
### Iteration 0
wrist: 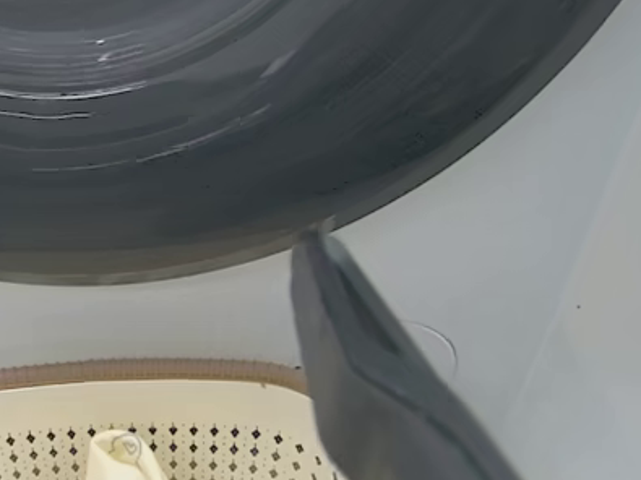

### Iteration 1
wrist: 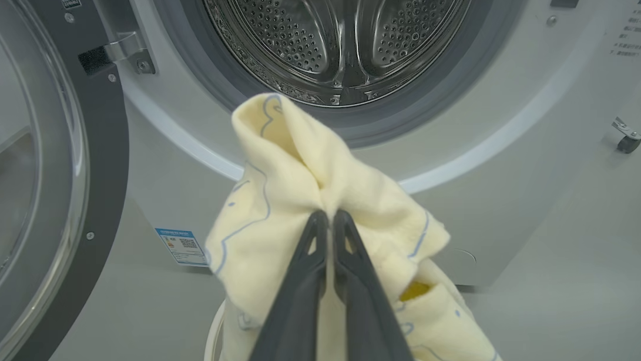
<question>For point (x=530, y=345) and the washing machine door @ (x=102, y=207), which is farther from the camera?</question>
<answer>Point (x=530, y=345).</answer>
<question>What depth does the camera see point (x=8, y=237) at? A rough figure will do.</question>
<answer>20cm.</answer>
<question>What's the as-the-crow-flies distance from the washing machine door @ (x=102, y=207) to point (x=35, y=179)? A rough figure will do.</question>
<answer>7cm.</answer>
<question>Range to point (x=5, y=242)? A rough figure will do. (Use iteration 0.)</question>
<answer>37cm.</answer>
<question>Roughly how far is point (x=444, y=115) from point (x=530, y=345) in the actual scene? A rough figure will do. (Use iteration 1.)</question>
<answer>41cm.</answer>
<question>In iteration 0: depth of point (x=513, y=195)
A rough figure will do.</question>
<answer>45cm.</answer>
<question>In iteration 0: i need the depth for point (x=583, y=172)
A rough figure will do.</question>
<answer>45cm.</answer>
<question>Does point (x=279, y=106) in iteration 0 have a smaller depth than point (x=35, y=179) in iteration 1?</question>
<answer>No.</answer>
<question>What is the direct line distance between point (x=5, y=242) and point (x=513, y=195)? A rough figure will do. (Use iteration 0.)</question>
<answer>26cm.</answer>
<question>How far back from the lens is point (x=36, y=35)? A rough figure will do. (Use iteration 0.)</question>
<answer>36cm.</answer>
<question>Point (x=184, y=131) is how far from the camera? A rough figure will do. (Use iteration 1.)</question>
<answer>35cm.</answer>
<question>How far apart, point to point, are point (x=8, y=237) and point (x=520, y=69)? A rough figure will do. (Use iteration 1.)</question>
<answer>44cm.</answer>
